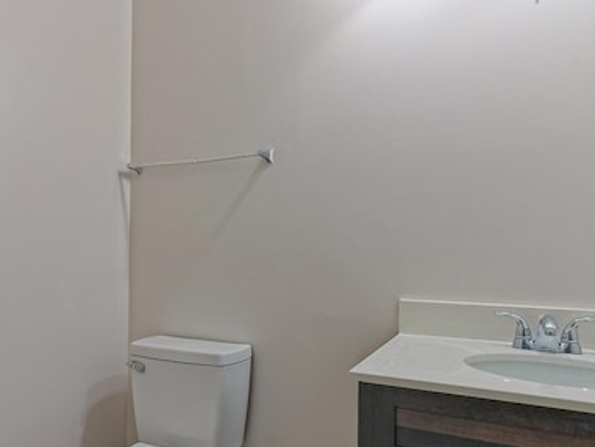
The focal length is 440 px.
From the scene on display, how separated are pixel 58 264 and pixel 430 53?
1405 millimetres

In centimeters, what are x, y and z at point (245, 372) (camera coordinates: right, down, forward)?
(-18, 52, 149)

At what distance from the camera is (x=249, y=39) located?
1641 millimetres

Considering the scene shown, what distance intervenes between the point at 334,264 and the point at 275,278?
222mm

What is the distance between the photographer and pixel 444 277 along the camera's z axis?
130 centimetres

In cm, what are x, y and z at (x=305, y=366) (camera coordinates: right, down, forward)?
(2, 48, 144)

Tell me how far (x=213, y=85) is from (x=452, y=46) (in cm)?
83

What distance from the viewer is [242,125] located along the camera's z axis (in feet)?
5.32

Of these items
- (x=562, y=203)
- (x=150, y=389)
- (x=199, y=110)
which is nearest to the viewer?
(x=562, y=203)

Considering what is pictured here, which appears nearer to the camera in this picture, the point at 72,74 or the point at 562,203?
the point at 562,203

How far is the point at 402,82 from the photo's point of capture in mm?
1404

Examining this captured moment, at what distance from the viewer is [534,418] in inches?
30.5

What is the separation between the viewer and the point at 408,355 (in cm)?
106

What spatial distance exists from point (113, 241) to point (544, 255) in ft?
4.92

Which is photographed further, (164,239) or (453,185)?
(164,239)

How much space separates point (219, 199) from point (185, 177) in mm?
192

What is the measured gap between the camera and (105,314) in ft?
5.55

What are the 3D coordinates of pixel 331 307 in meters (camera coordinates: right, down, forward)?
(0.11, 0.27, 1.42)

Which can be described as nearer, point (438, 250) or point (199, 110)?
point (438, 250)

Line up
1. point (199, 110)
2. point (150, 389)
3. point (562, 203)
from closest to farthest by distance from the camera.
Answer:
point (562, 203), point (150, 389), point (199, 110)

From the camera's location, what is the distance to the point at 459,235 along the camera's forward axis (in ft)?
4.26

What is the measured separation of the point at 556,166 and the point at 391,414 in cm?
80

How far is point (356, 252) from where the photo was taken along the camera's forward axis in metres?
1.40
